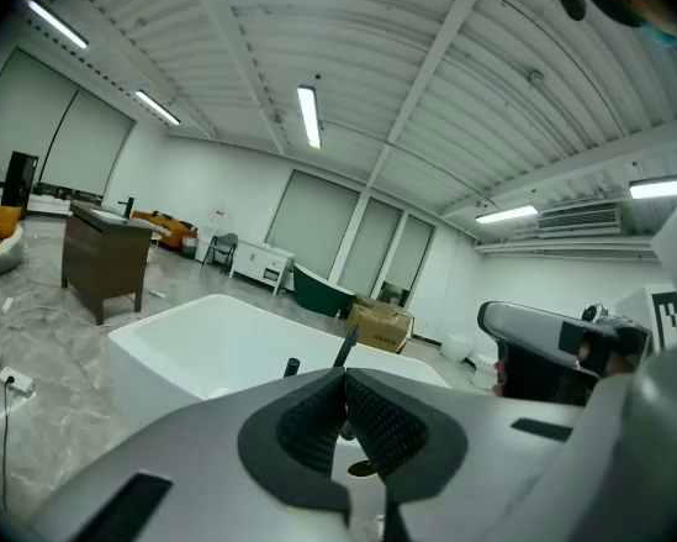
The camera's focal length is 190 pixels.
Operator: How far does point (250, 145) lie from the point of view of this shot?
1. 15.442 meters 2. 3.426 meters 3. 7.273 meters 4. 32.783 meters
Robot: 2. 3.426 meters
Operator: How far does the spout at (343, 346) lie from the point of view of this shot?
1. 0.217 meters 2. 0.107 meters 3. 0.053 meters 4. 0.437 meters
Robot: 4. 0.437 meters
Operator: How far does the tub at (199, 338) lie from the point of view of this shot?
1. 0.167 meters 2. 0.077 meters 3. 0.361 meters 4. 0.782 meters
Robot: 4. 0.782 meters
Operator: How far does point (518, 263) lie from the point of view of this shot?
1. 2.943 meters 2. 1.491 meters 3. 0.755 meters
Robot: 1. 2.943 meters
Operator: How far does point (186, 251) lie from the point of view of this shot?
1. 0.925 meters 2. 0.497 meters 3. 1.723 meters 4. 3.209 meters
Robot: 4. 3.209 meters
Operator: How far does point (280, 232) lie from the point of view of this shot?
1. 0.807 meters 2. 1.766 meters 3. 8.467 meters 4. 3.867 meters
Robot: 4. 3.867 meters
